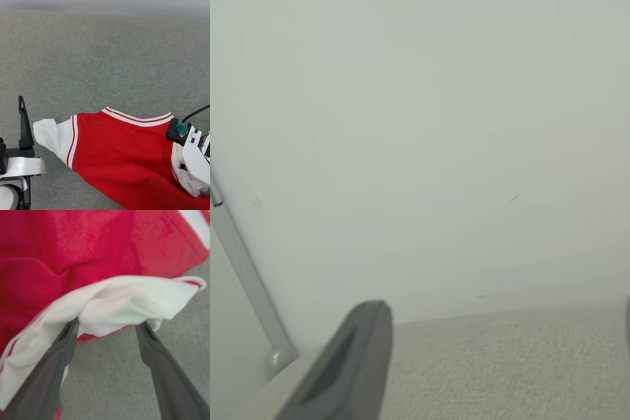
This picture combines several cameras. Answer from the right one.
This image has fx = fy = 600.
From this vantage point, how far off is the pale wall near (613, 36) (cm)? 51.6 centimeters
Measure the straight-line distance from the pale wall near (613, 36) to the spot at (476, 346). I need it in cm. 29.8 centimeters
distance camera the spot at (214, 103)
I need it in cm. 70.6 centimeters
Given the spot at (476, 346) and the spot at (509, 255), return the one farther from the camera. the spot at (509, 255)
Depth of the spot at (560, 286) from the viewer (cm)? 62.1 centimeters
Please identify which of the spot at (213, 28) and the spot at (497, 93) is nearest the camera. the spot at (497, 93)
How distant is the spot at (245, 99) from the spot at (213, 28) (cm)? 7.5 centimeters
